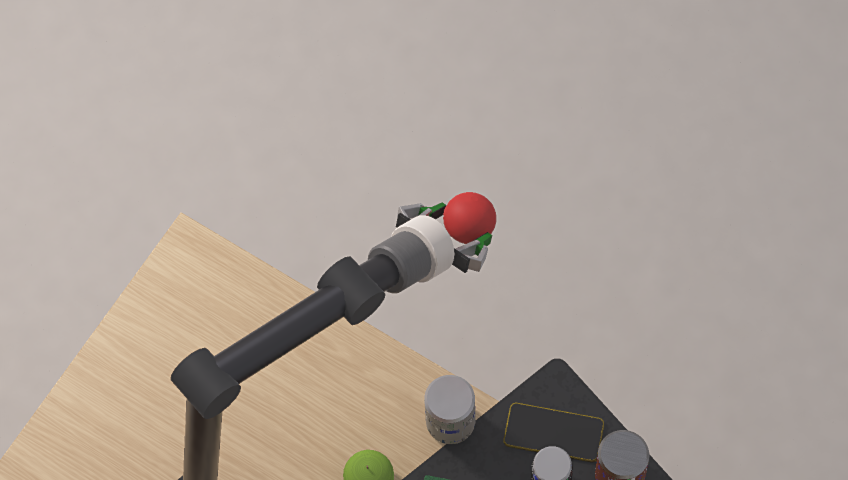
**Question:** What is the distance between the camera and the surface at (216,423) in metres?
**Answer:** around 3.14 metres

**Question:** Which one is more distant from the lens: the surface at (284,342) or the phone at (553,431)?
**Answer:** the phone at (553,431)

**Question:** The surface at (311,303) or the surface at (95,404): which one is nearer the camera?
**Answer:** the surface at (311,303)

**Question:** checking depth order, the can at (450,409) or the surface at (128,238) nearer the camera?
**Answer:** the can at (450,409)

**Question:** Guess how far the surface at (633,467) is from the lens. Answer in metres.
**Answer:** around 3.45 metres

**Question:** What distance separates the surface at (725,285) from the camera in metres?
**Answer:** around 4.46 metres

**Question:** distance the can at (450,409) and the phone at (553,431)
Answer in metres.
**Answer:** around 0.18 metres

